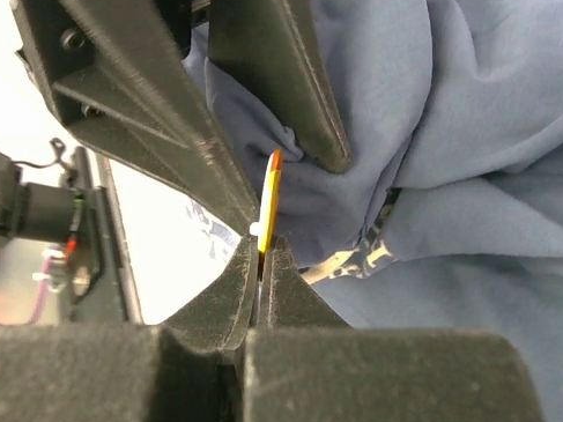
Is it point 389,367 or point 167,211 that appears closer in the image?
point 389,367

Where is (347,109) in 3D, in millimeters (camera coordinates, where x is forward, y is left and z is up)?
(171, -25, 39)

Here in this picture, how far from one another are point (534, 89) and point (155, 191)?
0.332m

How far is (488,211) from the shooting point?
0.164 m

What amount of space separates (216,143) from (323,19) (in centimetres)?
8.0

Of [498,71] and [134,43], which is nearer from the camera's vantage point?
[134,43]

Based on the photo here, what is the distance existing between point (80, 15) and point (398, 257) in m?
0.146

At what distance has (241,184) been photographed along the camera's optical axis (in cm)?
13.8

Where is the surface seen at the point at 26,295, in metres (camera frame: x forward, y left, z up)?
(0.625, 0.350, -0.115)

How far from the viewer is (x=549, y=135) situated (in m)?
0.147

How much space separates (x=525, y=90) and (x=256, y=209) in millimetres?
103

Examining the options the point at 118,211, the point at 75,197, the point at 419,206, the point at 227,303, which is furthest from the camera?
the point at 75,197

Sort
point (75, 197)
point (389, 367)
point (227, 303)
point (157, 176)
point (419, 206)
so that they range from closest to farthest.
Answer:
1. point (389, 367)
2. point (227, 303)
3. point (157, 176)
4. point (419, 206)
5. point (75, 197)

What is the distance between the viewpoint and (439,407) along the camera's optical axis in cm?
3.1

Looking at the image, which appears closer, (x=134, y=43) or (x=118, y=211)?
(x=134, y=43)

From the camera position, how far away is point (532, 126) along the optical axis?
15.4 centimetres

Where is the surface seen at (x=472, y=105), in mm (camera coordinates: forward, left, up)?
(161, -69, 38)

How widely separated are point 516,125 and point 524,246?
0.042 m

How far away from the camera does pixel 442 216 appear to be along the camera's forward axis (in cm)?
17.5

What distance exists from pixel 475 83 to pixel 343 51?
50 millimetres

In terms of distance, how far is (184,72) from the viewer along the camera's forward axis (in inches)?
4.80

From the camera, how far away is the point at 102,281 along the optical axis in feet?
1.487

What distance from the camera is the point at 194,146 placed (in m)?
0.132
